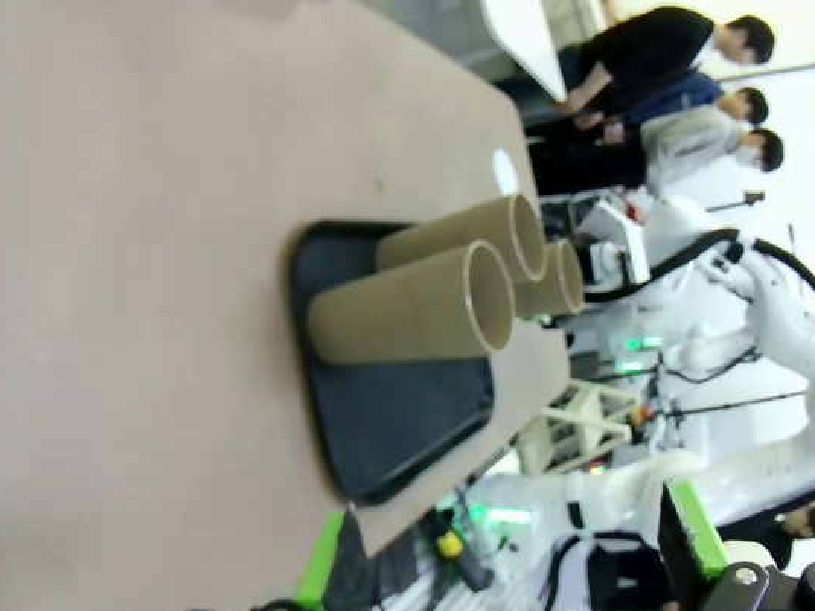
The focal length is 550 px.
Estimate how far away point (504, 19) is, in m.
1.162
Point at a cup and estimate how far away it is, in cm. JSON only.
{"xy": [442, 307], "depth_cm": 38.9}
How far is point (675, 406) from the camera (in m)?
2.953
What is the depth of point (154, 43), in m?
0.334
